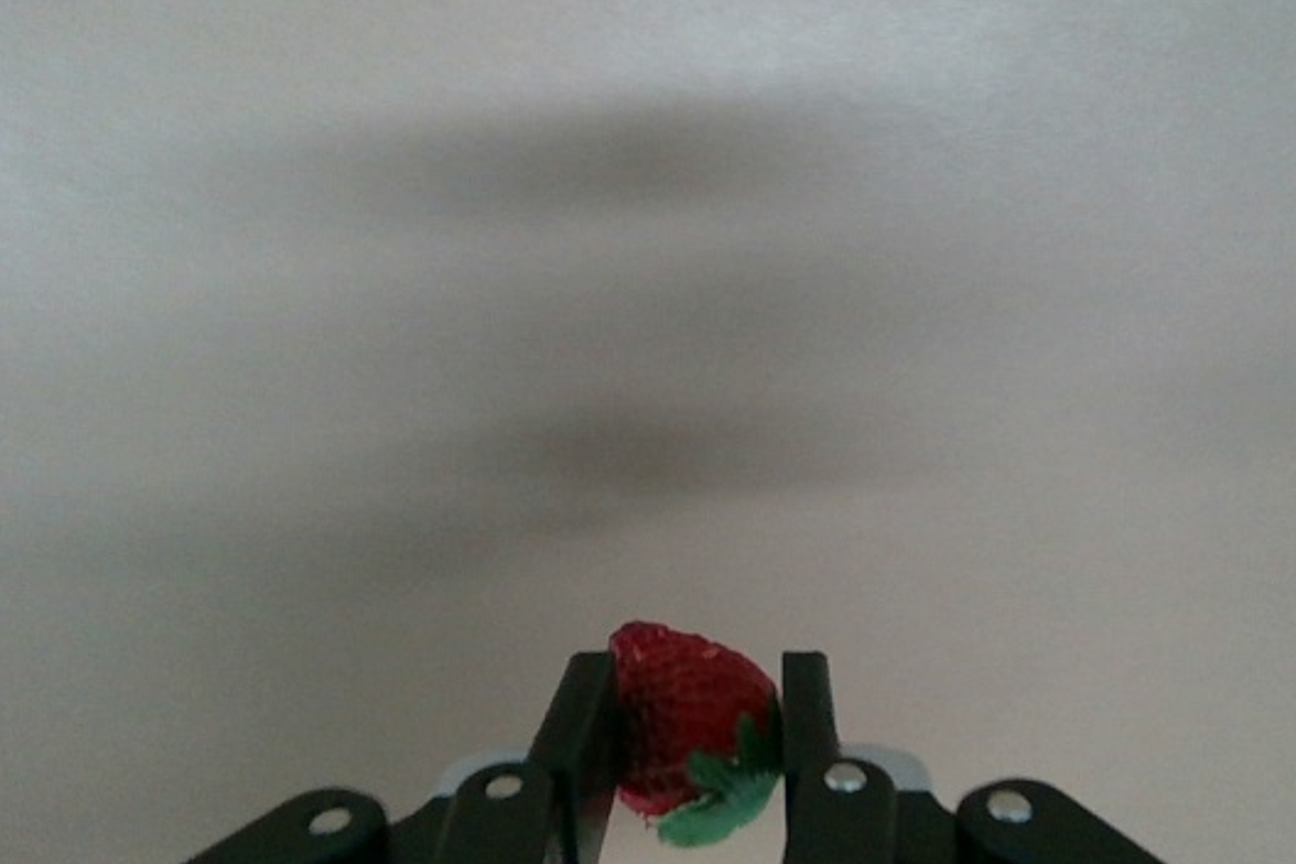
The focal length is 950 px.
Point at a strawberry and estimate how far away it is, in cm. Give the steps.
Location: (698, 705)
Opposite edges: (693, 633), (704, 842)
Size in the image = √((704 − 693)² + (842 − 633)²) = 209 px
Actual size ≈ 3.3 cm
Distance from the camera = focal length × actual size / size in the image = 950 × 3.3 / 209 = 15.0 cm
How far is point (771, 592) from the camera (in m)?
0.339
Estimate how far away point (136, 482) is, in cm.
32.7
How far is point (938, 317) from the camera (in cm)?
31.3
